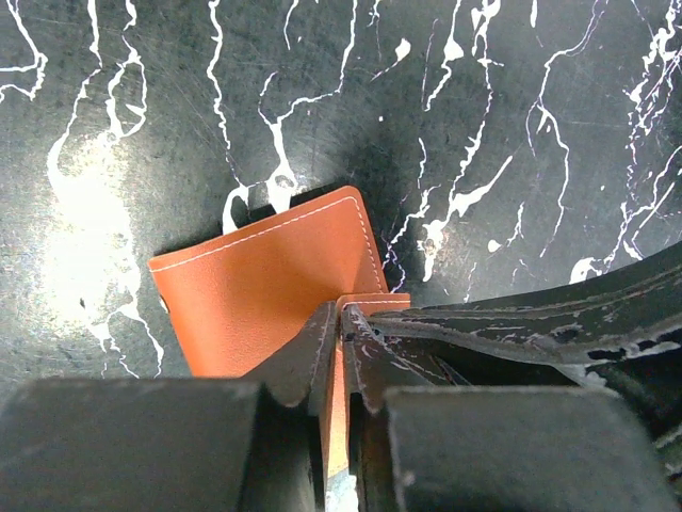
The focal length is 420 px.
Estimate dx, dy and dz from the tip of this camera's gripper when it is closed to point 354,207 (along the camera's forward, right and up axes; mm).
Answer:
(2, 6, 38)

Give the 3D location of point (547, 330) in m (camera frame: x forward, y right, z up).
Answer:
(0.090, 0.045, -0.015)

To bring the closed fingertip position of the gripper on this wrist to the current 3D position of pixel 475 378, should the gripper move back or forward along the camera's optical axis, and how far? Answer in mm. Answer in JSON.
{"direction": "back", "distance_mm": 39}

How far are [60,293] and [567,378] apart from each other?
150 mm

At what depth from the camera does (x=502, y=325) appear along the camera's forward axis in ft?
0.34

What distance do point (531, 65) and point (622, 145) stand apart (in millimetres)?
65

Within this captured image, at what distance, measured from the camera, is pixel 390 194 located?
6.48 inches

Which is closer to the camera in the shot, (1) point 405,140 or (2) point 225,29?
(2) point 225,29

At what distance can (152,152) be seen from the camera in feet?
0.45

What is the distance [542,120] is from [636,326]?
5.27 inches

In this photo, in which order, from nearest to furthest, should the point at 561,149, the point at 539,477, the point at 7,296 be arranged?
1. the point at 539,477
2. the point at 7,296
3. the point at 561,149

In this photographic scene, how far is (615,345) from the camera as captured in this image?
69 mm

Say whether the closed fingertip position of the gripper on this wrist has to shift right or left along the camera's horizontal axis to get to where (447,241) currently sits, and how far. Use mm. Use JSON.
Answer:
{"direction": "right", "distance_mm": 46}

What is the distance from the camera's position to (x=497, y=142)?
173mm

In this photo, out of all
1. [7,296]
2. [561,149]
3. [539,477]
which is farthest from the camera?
[561,149]

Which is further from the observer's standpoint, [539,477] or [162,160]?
[162,160]

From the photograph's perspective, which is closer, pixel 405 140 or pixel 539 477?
pixel 539 477

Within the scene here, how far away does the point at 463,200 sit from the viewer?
175mm

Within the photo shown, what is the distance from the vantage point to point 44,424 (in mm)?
32

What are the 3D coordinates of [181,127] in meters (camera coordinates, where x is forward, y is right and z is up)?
(0.137, -0.053, 0.044)

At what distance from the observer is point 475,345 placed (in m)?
0.10

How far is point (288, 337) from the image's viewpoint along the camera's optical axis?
15.0 cm

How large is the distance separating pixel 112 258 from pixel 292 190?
0.217ft

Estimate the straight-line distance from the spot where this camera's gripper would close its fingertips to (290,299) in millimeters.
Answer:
17

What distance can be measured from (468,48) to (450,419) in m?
0.16

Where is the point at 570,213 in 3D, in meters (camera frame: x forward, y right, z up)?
(0.194, 0.107, 0.022)
